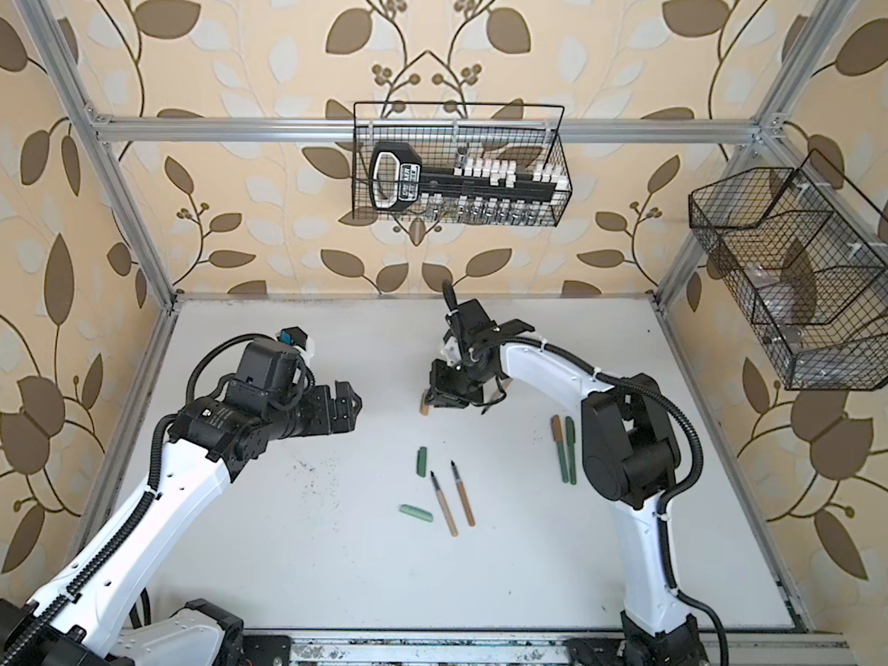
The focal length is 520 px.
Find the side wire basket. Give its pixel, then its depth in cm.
(837, 301), 74.5 cm
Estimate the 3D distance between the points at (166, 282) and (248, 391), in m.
0.792
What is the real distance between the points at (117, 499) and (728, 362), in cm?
117.9
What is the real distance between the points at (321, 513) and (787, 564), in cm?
79.4
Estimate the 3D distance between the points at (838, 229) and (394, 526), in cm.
80.8
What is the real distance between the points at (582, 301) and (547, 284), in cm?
9.1
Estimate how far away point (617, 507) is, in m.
0.610
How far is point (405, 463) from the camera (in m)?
0.962
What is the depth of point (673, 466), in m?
0.594
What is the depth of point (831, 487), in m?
0.798
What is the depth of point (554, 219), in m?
0.920
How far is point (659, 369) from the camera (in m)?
1.102
